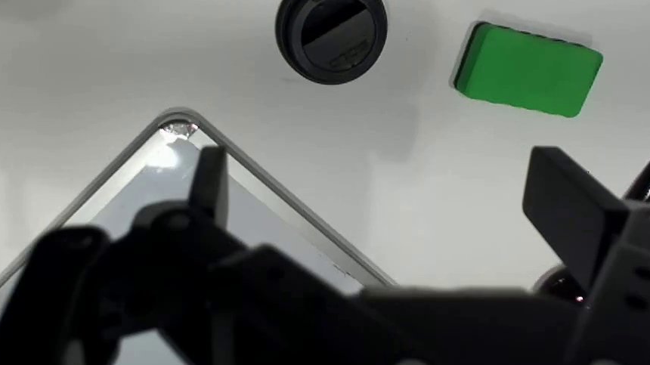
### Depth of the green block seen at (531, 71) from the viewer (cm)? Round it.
The depth is 41 cm.

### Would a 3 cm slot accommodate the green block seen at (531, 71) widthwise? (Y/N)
N.

